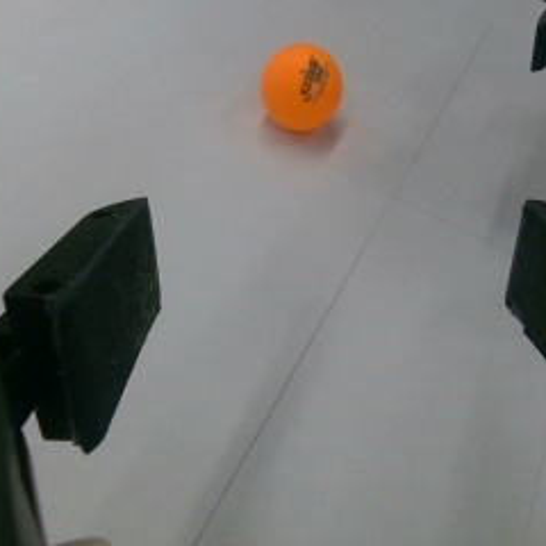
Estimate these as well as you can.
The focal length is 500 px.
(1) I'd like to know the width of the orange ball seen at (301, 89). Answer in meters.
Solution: Something like 0.038 meters.
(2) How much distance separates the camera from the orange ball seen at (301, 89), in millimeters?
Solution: Depth: 224 millimeters.
